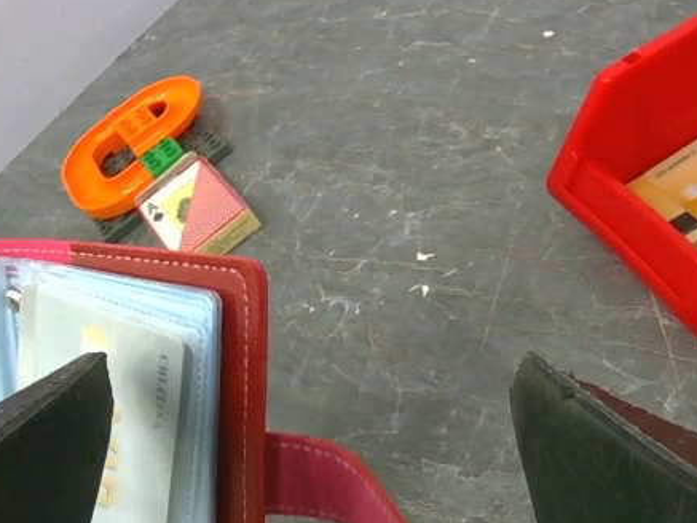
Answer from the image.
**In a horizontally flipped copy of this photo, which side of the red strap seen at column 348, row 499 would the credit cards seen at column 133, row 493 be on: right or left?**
right

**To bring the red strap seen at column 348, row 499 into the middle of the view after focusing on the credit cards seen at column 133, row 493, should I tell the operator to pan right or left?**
right

